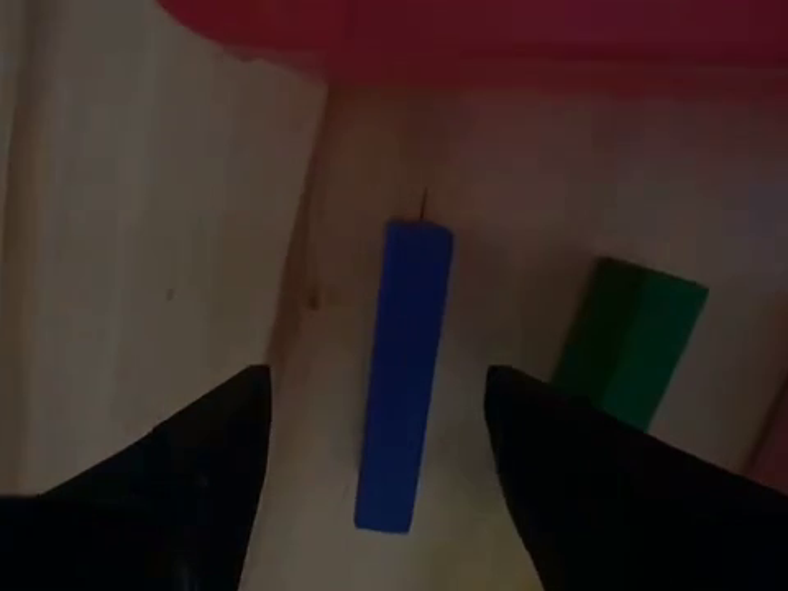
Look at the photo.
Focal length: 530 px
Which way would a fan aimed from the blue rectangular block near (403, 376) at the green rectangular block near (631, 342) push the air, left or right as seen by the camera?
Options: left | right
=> right
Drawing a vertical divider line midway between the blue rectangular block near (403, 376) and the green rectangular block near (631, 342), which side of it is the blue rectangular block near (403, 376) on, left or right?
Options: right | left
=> left
